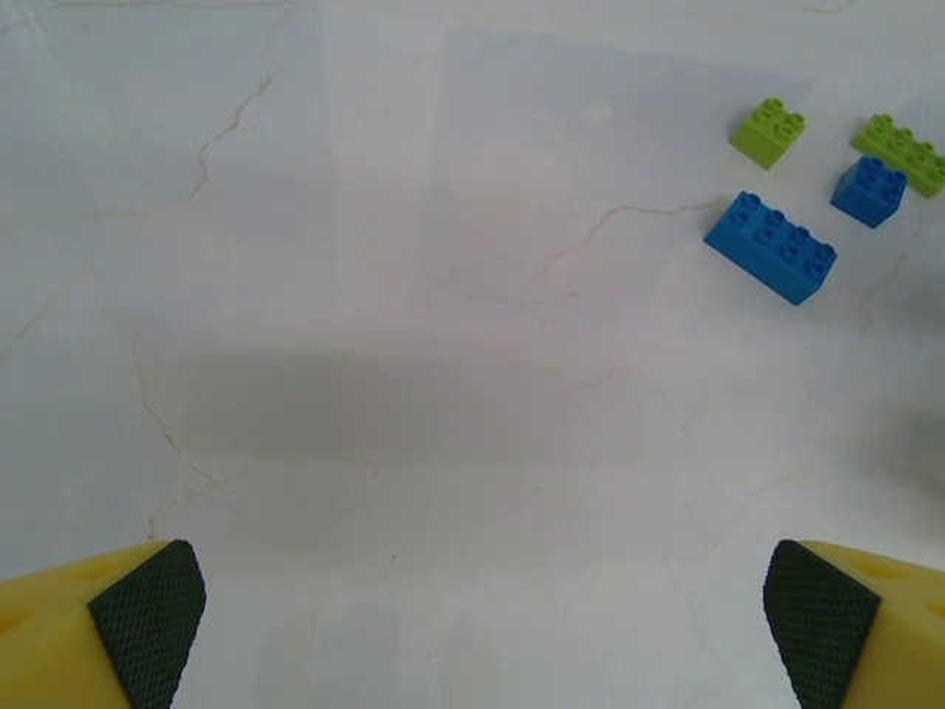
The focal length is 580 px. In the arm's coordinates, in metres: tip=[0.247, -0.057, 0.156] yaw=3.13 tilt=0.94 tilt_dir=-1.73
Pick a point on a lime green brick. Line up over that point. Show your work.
Lime green brick: pixel (770, 132)
Spot straight below the gripper: (410, 616)
Offset right in the picture ≈ 0.206 m
Offset up in the picture ≈ 0.271 m
Picture right, in the arm's axes = (cos(yaw), sin(yaw)) = (cos(3.13), sin(3.13)) = (-1.000, 0.012)
Picture up, in the arm's axes = (-sin(yaw), cos(yaw)) = (-0.012, -1.000)
Move = offset right × picture right + offset up × picture up = 0.206 × (-1.000, 0.012) + 0.271 × (-0.012, -1.000) = (-0.209, -0.269) m
Target = tip + move = (0.247, -0.057) + (-0.209, -0.269) = (0.038, -0.326) m
Distance to move = √((-0.209)² + (-0.269)²) = 0.341 m
Lined up to begin with (within 0.02 m)? 0.341 ≥ 0.02, so no
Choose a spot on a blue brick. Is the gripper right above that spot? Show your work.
Blue brick: pixel (778, 251)
Spot straight below the gripper: (410, 616)
Offset right in the picture ≈ 0.188 m
Offset up in the picture ≈ 0.179 m
Picture right, in the arm's axes = (cos(yaw), sin(yaw)) = (cos(3.13), sin(3.13)) = (-1.000, 0.012)
Picture up, in the arm's axes = (-sin(yaw), cos(yaw)) = (-0.012, -1.000)
Move = offset right × picture right + offset up × picture up = 0.188 × (-1.000, 0.012) + 0.179 × (-0.012, -1.000) = (-0.190, -0.177) m
Target = tip + move = (0.247, -0.057) + (-0.190, -0.177) = (0.057, -0.234) m
Distance to move = √((-0.190)² + (-0.177)²) = 0.260 m
Lined up (within 0.02 m)? 0.260 ≥ 0.02, so no
